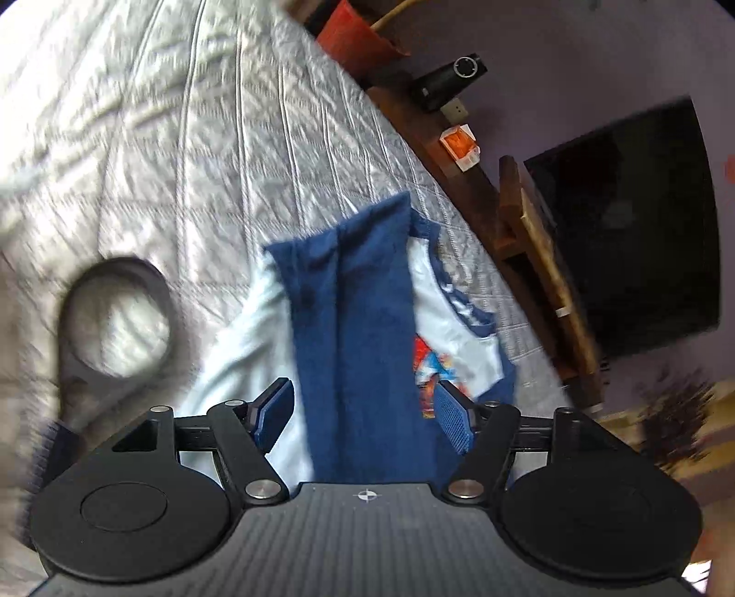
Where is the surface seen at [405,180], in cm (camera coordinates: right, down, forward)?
(4.9, -16.1, 41.1)

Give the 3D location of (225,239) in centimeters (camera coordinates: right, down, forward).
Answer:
(-9.2, -4.5, 20.8)

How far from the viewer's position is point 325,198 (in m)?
0.29

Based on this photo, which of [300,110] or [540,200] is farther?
[540,200]

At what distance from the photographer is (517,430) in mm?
85

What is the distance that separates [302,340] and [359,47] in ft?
2.65

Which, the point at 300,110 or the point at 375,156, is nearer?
the point at 300,110

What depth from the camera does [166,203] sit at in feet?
0.59

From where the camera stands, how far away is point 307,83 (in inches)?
12.48

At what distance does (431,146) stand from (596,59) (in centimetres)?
73.1

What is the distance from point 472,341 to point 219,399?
12.06 inches

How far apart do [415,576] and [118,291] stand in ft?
0.60

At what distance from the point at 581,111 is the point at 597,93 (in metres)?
0.10

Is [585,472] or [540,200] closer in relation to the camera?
[585,472]

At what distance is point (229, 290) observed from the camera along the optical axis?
0.20 metres

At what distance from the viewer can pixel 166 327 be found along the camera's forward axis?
163mm

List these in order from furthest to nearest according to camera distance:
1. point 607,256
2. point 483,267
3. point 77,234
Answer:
point 607,256 > point 483,267 > point 77,234

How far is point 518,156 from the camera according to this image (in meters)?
1.12

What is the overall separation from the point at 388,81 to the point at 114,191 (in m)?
0.93

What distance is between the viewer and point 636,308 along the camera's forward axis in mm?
1079

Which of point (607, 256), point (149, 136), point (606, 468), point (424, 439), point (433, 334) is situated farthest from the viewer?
point (607, 256)

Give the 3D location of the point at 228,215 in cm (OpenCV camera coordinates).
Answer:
(-9.4, -6.3, 21.5)

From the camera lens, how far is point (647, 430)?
161.7 centimetres
